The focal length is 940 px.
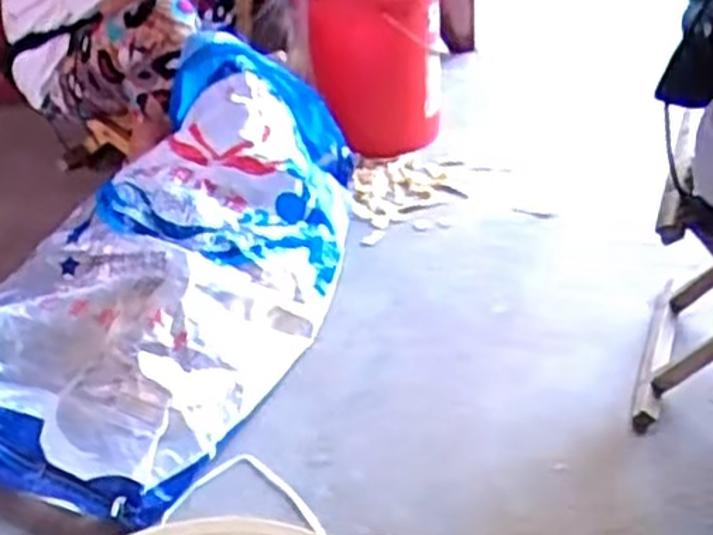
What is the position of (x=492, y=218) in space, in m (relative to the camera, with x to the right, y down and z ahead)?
(0.239, -0.087, 1.649)

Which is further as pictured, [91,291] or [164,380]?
[91,291]

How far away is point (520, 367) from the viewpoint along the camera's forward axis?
4.280 feet

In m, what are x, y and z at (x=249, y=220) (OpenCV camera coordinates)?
(-0.161, -0.070, 1.402)

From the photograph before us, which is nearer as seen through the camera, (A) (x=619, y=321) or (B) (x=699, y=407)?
(B) (x=699, y=407)

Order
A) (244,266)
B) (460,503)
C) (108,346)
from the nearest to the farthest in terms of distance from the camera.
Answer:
1. (460,503)
2. (108,346)
3. (244,266)

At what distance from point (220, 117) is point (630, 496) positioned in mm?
800

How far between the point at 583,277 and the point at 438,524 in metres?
0.60

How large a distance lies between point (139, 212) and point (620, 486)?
2.567 ft

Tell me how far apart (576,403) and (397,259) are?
1.492 feet

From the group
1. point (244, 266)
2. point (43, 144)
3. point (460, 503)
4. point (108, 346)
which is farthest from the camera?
point (43, 144)

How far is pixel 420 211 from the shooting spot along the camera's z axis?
168.7 cm

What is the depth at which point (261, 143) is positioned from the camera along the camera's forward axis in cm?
143.4

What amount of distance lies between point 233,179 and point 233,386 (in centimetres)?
35.7

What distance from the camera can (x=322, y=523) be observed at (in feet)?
3.63

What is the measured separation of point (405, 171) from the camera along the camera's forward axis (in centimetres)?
178.4

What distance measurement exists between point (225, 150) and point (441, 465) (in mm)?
601

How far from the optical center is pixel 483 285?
59.51 inches

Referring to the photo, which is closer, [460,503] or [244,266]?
[460,503]

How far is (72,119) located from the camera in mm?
1793

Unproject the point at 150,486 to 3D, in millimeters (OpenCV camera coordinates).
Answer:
(-242, 256, 1100)

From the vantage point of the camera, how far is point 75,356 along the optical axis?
49.06 inches

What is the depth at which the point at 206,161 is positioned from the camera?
146.2 centimetres
